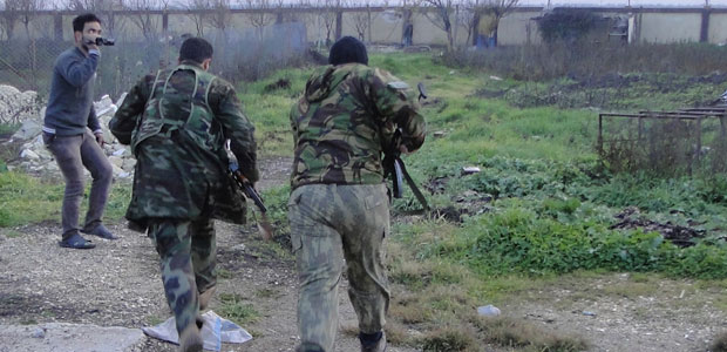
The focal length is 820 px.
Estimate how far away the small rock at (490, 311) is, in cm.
550.8
